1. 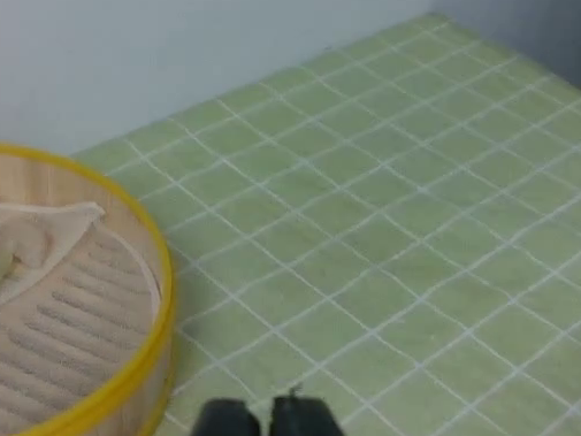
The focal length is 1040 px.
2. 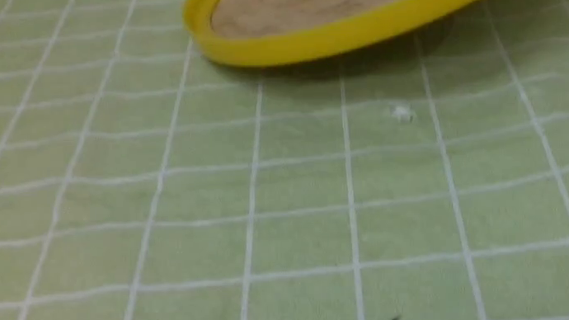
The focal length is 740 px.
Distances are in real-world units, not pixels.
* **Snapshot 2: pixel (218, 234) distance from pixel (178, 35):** 18.9 centimetres.
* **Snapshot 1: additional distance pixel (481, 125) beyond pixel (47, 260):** 24.8 centimetres.
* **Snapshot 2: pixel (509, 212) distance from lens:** 32.1 centimetres.
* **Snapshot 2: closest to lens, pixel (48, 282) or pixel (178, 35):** Pixel (48, 282).
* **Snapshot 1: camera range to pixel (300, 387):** 61.9 centimetres.
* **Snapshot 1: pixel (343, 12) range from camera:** 92.2 centimetres.
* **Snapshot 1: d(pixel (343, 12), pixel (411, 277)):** 30.9 centimetres.
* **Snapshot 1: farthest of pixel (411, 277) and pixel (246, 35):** Pixel (246, 35).
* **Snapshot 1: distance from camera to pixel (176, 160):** 79.0 centimetres.
